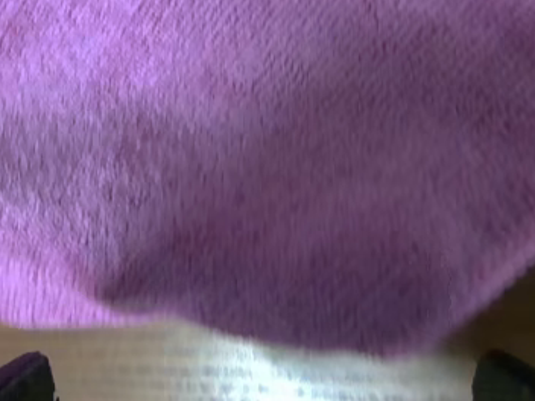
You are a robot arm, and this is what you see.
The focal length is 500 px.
**What is the remaining forward travel for the fingers to reach the lilac cloth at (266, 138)? No need to be exact. Answer in a sentence.**
I'd say 4 centimeters.

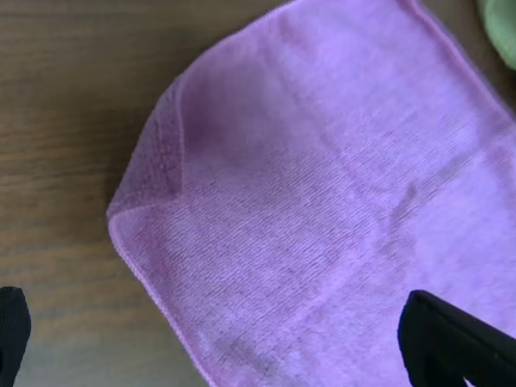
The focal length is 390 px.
**What is the remaining forward travel for the fingers to reach the lilac cloth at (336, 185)? No need to be exact. Answer in a sentence.**
I'd say 16 centimeters.

